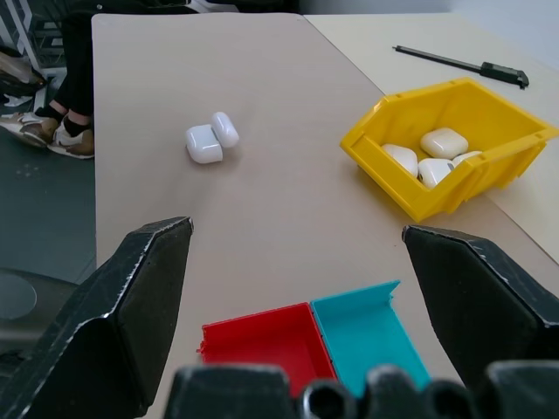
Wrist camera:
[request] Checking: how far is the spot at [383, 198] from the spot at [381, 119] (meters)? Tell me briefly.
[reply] Looks like 0.080 metres.
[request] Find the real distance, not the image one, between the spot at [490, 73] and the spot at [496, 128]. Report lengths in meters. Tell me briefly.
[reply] Approximately 0.277 metres.
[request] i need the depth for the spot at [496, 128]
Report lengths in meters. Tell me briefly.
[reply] Close to 0.371 metres.
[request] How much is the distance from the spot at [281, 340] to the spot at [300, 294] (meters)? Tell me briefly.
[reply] I'd say 0.047 metres.
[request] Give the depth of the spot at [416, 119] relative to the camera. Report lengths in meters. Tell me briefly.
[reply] Depth: 0.376 metres.
